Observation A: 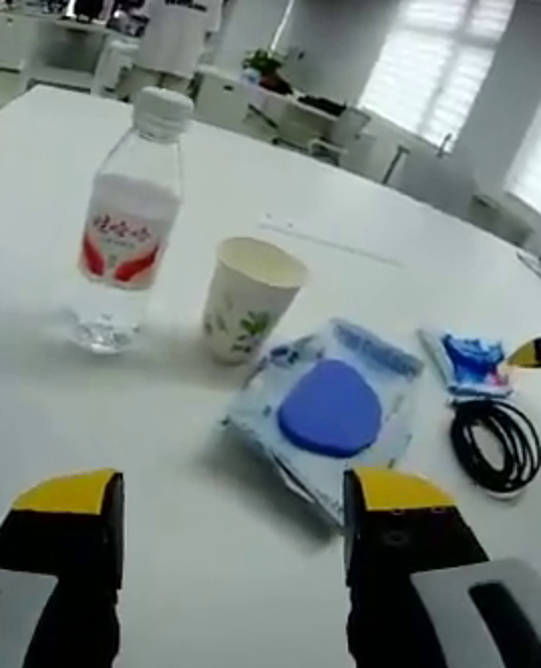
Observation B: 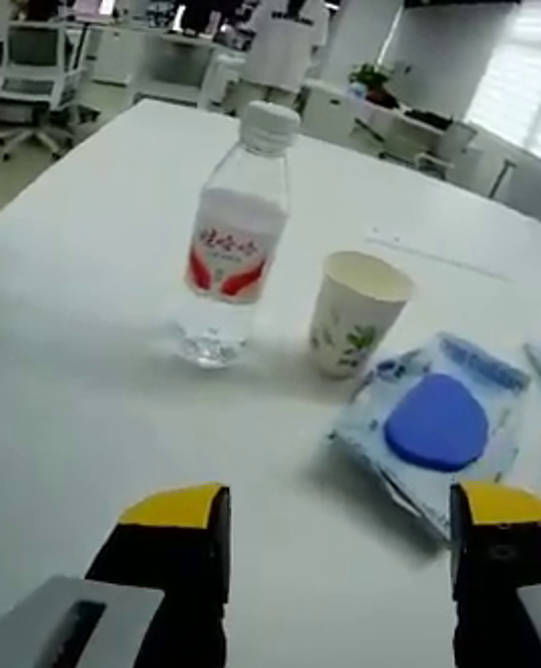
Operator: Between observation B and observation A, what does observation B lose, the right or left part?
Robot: Right
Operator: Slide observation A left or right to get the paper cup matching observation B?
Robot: Right
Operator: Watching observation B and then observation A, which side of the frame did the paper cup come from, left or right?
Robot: Right
